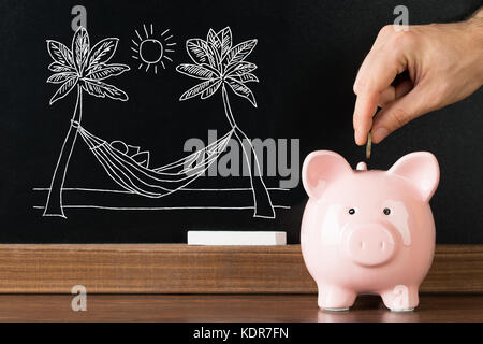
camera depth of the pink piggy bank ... 73.3 cm
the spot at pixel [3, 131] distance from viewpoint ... 92.8 cm
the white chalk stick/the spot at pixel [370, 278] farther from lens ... the white chalk stick
